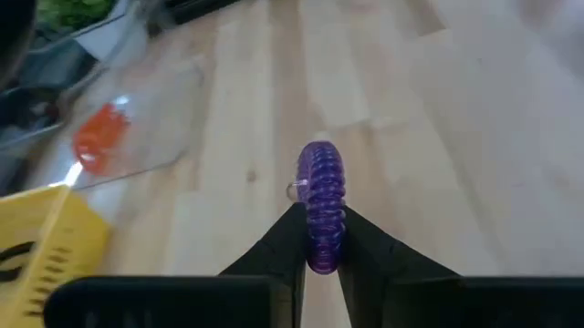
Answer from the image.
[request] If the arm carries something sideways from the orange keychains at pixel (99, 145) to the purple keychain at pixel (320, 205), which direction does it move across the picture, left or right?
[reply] Right
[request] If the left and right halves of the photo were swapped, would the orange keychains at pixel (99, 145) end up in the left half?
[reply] No
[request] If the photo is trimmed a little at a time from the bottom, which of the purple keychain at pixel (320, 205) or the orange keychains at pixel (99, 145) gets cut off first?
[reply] The purple keychain
